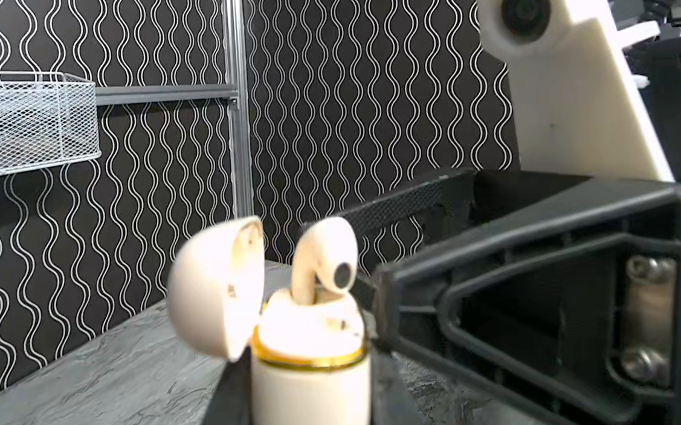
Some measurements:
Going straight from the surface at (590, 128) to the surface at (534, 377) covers 0.079 m.
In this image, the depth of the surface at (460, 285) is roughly 0.098 m.
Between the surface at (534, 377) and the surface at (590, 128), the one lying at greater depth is the surface at (590, 128).
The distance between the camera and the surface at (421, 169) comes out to 0.830 m.
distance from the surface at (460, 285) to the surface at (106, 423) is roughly 0.605 m
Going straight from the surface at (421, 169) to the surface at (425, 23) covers 0.268 m.
